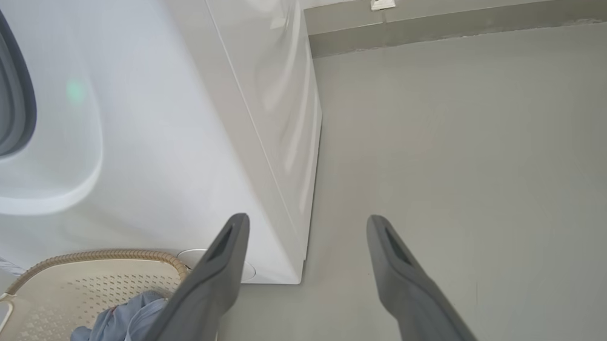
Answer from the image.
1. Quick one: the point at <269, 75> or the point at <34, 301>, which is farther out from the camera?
My answer is the point at <34, 301>.
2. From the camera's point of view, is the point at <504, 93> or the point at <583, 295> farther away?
The point at <504, 93> is further away.
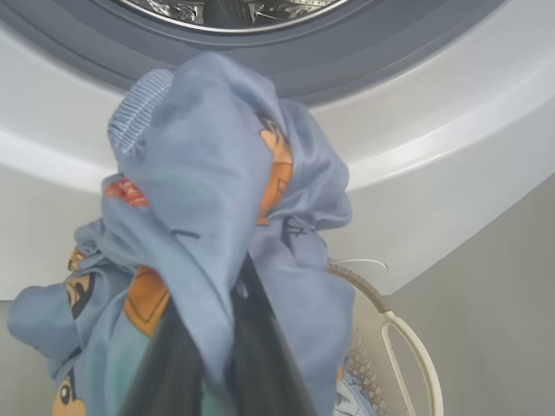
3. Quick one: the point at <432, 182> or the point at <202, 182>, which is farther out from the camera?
My answer is the point at <432, 182>.
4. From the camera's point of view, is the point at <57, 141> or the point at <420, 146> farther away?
The point at <420, 146> is further away.
